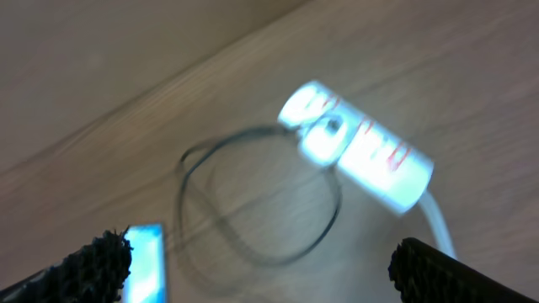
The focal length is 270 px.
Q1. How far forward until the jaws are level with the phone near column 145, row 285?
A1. ~23.6 centimetres.

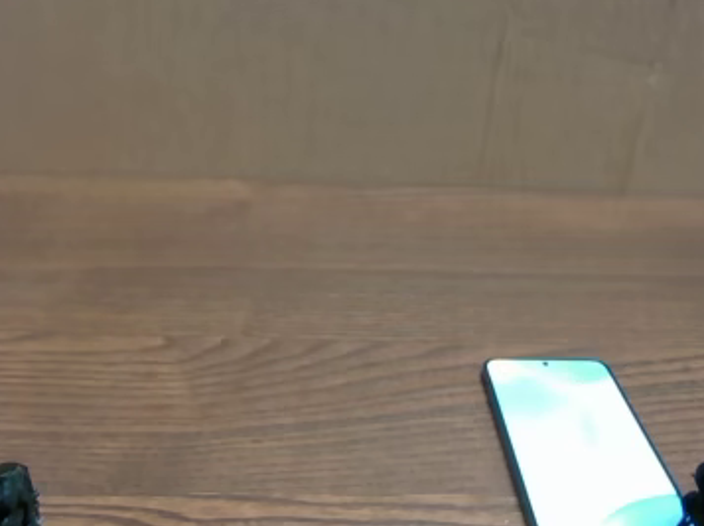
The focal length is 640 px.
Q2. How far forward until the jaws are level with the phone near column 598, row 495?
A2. ~15.3 centimetres.

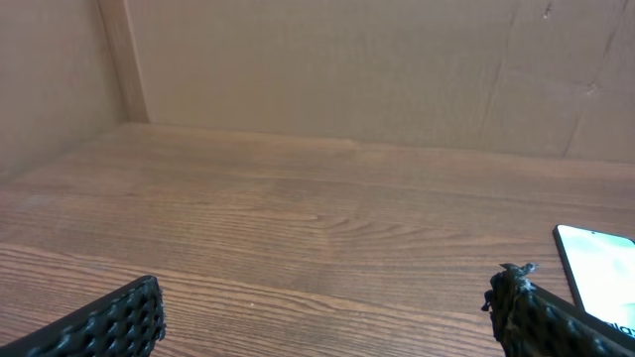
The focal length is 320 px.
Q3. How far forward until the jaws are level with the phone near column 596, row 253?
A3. ~19.9 centimetres.

